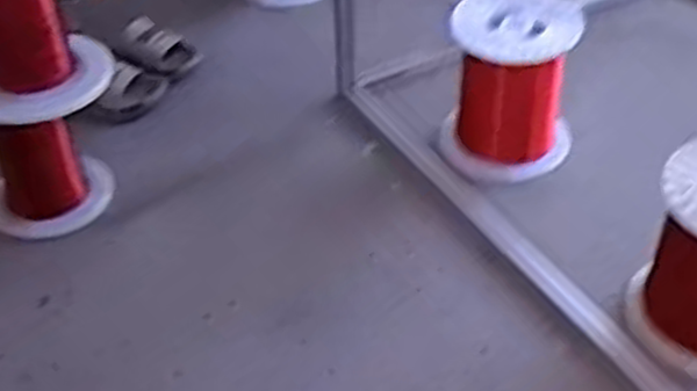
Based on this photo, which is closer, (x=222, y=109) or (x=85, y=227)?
(x=85, y=227)

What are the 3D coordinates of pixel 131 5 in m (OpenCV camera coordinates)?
(-0.423, -0.372, 1.799)

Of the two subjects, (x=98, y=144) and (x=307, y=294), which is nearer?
(x=307, y=294)

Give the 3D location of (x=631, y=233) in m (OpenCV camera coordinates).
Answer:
(0.489, 0.066, 1.574)

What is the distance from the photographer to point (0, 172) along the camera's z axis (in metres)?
1.461

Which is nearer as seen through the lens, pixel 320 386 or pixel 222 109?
pixel 320 386

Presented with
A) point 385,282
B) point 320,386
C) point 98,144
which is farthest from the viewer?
point 98,144

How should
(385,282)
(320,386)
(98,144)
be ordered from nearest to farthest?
(320,386)
(385,282)
(98,144)

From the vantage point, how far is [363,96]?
62.07 inches

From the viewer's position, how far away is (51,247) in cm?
137.6

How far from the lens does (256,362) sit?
1201 millimetres

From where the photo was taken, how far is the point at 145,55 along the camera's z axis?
1.648 m

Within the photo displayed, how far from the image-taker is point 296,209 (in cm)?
141.2

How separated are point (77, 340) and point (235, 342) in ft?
0.672

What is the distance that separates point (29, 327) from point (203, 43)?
0.636 m

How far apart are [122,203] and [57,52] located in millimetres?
268

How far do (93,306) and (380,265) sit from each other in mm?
404

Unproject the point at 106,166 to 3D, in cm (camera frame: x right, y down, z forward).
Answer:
(-40.4, -4.8, 153.8)

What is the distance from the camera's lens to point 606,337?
1155 mm

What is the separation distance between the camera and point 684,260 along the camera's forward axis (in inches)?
45.18

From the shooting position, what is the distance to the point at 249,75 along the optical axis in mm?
1657

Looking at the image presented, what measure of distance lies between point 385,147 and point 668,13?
68.4cm

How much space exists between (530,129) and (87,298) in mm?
710
